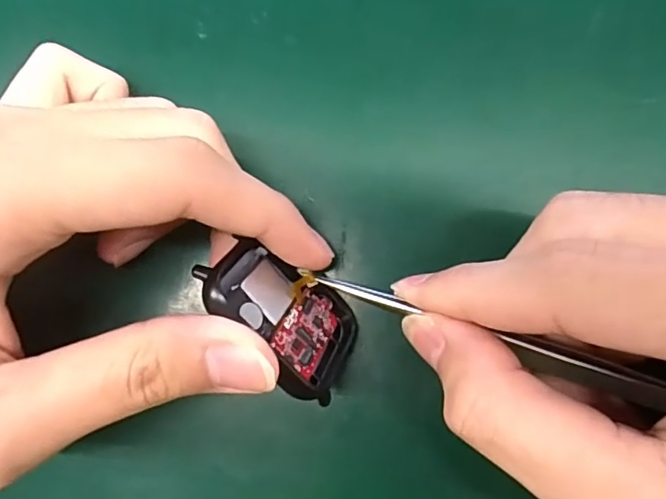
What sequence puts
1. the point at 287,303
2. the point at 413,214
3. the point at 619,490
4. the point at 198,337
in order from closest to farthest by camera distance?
the point at 619,490 → the point at 198,337 → the point at 287,303 → the point at 413,214

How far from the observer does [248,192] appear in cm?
13.0

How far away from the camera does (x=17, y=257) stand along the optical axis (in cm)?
11.1

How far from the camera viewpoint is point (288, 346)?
0.455 ft

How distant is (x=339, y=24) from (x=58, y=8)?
0.099 m

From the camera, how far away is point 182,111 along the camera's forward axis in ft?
0.459

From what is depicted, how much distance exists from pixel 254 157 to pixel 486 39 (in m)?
0.084

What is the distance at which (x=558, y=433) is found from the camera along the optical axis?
0.356 ft

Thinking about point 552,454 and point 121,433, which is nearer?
point 552,454

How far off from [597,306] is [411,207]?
0.248 ft

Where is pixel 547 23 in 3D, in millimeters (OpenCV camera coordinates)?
(69, -73, 168)

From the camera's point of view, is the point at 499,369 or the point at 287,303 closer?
the point at 499,369

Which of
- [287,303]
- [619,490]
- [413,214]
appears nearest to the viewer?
[619,490]

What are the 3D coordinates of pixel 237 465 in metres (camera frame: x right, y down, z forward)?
(-0.030, 0.067, 0.163)

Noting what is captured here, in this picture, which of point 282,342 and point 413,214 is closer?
point 282,342

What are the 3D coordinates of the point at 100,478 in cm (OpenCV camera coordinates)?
(-7.2, 7.1, 16.2)

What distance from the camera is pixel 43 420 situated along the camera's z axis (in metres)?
0.112

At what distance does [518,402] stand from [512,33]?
118 millimetres

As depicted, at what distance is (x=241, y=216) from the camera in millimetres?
130

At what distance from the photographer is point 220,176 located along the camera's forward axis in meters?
0.125

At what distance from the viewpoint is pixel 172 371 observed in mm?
121

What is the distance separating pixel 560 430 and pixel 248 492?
3.85 inches
